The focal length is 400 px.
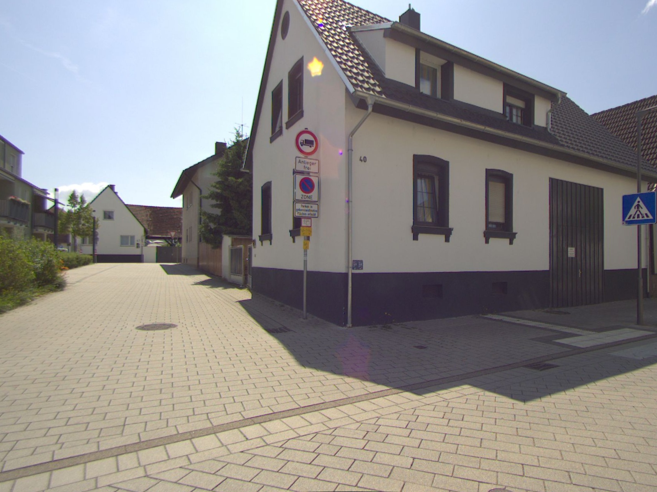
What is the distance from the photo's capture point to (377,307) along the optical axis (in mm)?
8816

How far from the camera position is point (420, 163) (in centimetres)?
980

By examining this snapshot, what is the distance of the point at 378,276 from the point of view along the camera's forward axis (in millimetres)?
8932

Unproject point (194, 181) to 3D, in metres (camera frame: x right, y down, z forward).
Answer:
(-9.85, -4.60, 30.69)

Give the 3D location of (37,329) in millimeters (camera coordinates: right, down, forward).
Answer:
(-5487, 1527, 8007)

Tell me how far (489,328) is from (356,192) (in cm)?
397

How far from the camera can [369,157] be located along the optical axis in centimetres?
891

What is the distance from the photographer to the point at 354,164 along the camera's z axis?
342 inches

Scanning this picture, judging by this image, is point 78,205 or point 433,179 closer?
point 433,179

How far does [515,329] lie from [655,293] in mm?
12617

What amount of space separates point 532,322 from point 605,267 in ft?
23.9

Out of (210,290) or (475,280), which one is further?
(210,290)

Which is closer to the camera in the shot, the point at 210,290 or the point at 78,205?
the point at 210,290

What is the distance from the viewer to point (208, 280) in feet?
62.9

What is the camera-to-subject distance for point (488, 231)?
10.7m

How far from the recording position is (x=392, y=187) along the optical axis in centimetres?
918

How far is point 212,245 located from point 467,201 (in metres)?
14.8

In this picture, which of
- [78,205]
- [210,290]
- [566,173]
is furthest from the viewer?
[78,205]

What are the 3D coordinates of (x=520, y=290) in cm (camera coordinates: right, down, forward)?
(566, 127, 1156)

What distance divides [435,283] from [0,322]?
9.50 meters

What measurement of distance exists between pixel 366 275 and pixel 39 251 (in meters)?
12.1

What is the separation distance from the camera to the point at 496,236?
11.0 metres

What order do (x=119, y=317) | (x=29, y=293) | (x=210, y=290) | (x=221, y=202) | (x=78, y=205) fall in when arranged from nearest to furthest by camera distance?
(x=119, y=317) < (x=29, y=293) < (x=210, y=290) < (x=221, y=202) < (x=78, y=205)
